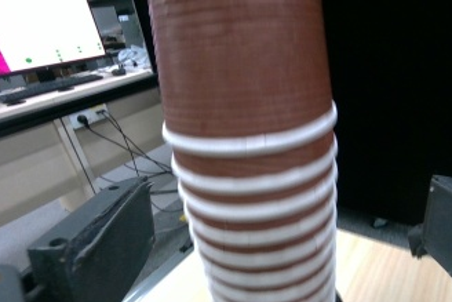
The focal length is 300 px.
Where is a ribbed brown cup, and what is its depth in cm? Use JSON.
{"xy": [241, 48], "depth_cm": 10.7}
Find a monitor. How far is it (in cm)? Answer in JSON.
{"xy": [33, 35], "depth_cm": 134.4}
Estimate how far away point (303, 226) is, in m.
0.143
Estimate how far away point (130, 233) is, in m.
0.078
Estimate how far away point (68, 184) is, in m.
1.348
